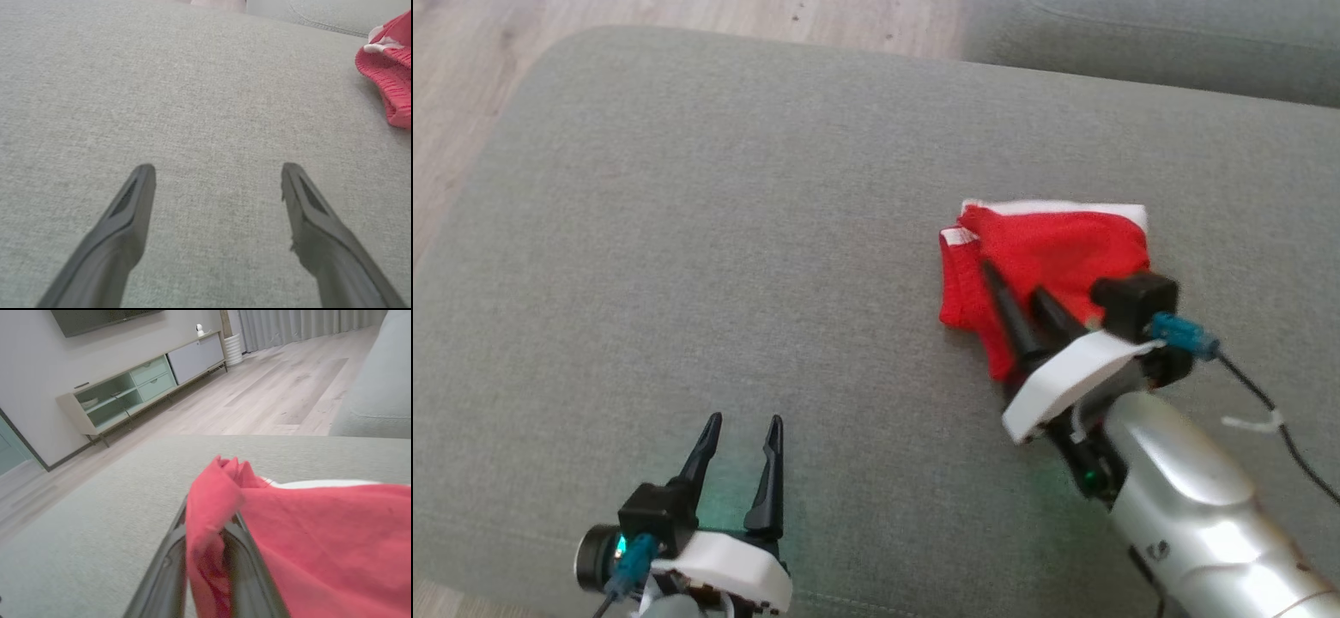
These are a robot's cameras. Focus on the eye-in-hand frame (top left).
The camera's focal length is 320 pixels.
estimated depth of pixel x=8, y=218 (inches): 5.7
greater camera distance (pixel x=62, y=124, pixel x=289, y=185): pixel x=62, y=124
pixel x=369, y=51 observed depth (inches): 9.5
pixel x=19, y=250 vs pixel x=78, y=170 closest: pixel x=19, y=250
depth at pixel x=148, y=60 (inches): 9.8
